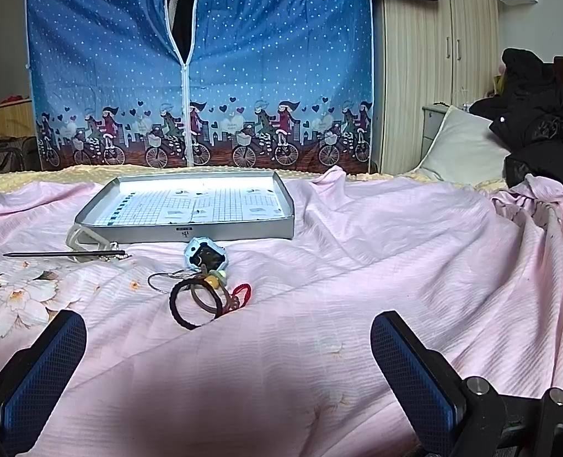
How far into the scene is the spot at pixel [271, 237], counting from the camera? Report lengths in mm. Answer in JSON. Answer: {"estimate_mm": 501}
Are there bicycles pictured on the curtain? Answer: Yes, the curtain shows people riding bicycles.
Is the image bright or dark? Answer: Fairly bright
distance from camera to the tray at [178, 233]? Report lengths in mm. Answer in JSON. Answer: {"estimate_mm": 478}
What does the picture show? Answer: A gripper faces a bed with pink fabric, where a shallow grey box, a thin dark stick and a small cluster of hair ties lie, with a blue patterned curtain behind.
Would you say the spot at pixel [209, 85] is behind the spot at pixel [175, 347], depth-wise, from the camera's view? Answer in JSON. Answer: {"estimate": true}
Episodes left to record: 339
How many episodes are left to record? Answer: 339 episodes
